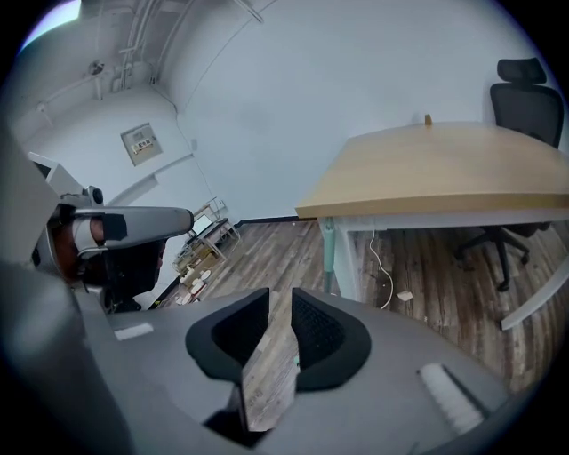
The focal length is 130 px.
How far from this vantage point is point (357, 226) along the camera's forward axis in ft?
0.741

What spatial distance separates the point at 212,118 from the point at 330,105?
133.7 cm

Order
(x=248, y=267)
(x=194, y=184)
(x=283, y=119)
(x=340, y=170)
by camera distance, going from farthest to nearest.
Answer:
(x=194, y=184)
(x=248, y=267)
(x=283, y=119)
(x=340, y=170)

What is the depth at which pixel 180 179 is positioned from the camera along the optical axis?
1.689 meters

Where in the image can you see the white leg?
(348, 263)

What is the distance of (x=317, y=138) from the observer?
994 millimetres

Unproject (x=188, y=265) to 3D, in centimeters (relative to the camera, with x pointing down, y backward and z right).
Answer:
(58.3, -162.2, -129.7)

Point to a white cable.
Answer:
(392, 285)

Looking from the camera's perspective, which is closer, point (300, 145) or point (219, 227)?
point (300, 145)

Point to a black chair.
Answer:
(524, 98)

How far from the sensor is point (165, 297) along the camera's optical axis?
1.531 metres

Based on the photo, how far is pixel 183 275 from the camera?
1574 millimetres

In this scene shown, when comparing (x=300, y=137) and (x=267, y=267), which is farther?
(x=267, y=267)

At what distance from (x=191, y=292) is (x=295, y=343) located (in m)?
1.412

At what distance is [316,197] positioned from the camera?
0.245 meters

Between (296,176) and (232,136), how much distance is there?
0.879 metres

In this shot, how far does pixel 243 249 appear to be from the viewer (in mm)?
1718

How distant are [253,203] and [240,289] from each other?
1147 mm

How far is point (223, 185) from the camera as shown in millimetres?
1925

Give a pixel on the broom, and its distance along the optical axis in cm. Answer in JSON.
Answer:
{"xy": [328, 257], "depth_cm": 24.6}

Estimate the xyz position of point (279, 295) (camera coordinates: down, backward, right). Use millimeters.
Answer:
(555, -967, -18)
